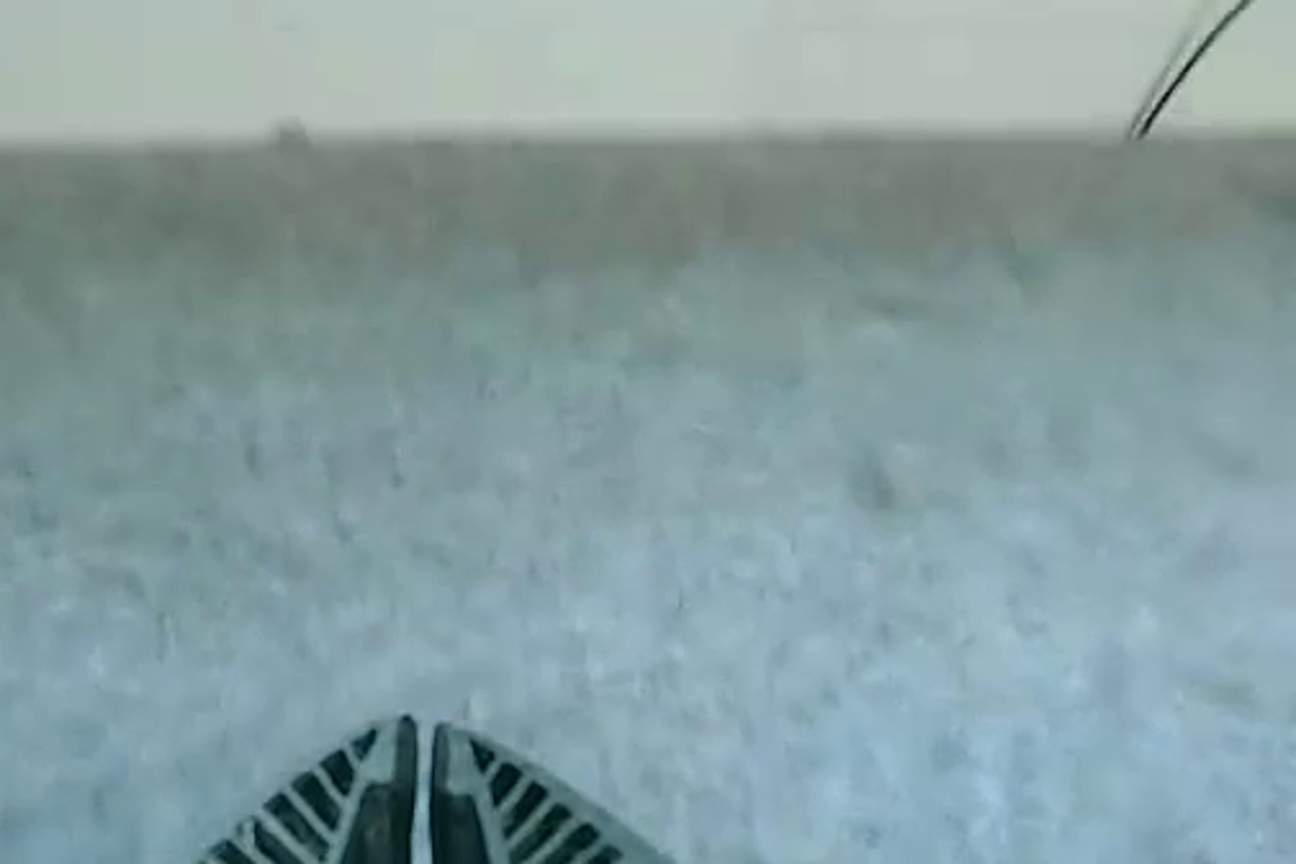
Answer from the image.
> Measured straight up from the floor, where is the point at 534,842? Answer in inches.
It's 5.9 inches up.
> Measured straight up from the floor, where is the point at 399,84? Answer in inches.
It's 0.8 inches up.
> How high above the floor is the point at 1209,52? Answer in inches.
Its height is 1.3 inches.
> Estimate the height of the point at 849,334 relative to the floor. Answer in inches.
It's 0.0 inches up.
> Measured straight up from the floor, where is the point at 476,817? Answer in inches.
It's 5.8 inches up.
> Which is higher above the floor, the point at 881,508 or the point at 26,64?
It's the point at 26,64.
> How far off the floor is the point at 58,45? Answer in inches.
Its height is 1.4 inches.
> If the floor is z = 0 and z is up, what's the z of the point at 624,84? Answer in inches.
Its height is 0.8 inches.
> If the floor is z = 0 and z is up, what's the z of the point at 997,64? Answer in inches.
It's 1.1 inches up.
